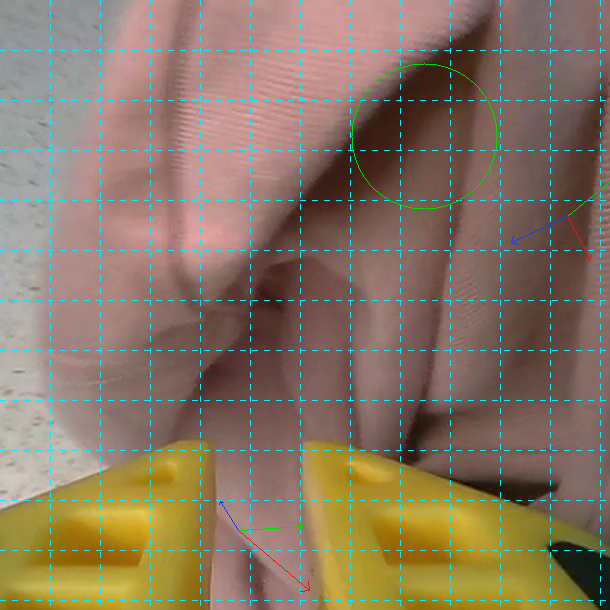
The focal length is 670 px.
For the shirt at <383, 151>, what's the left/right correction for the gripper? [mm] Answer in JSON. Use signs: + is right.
{"right_mm": 17}
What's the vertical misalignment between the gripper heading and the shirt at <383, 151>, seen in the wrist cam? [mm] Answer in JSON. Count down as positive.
{"down_mm": -41}
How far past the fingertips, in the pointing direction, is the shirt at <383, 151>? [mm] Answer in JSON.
{"value_mm": 17}
